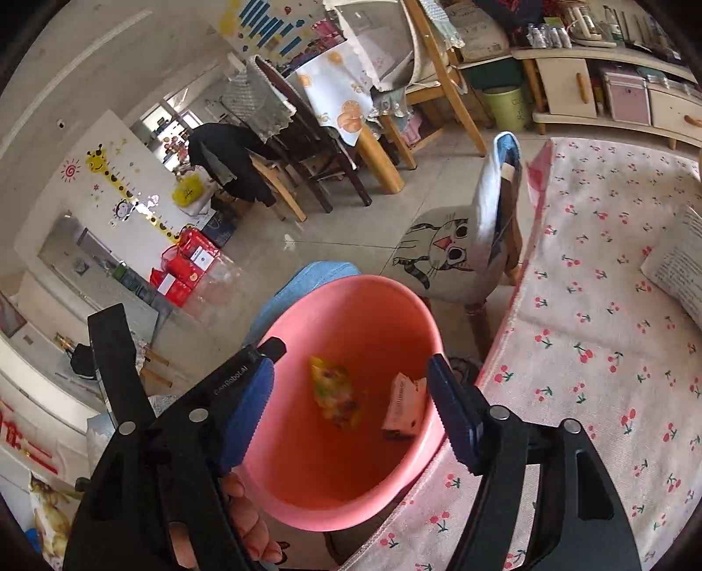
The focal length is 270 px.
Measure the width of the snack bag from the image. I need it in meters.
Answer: 0.047 meters wide.
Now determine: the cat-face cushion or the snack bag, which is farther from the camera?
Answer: The cat-face cushion is farther.
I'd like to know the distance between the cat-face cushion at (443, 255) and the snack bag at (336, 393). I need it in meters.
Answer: Approximately 0.366 meters.
